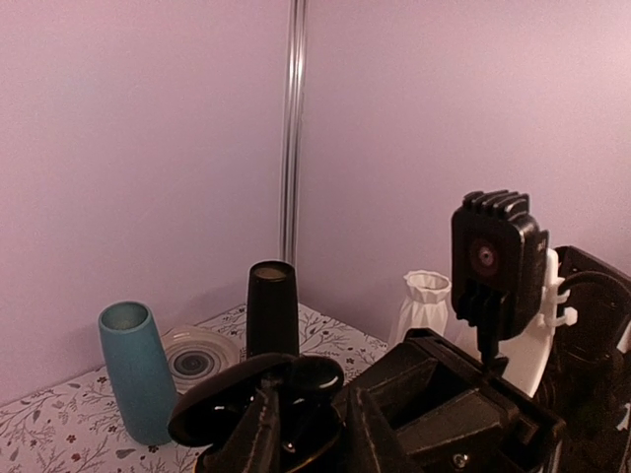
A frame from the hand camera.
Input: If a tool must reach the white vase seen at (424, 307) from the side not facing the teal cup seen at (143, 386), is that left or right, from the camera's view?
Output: right
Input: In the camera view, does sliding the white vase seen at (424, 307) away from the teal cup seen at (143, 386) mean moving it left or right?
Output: right
